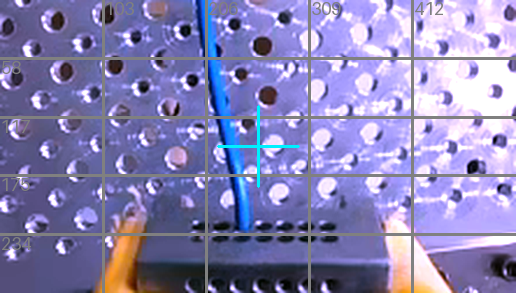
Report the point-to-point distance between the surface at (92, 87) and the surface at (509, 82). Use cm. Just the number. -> 16.8
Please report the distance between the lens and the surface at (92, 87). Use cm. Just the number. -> 28.0
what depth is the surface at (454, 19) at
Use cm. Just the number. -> 27.8
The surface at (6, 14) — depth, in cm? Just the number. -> 27.5
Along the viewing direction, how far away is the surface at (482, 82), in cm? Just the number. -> 28.2
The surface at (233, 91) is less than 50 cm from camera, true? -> yep
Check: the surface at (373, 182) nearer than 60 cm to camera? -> yep
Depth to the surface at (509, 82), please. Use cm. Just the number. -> 28.2
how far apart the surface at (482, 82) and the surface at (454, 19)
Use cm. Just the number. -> 2.8
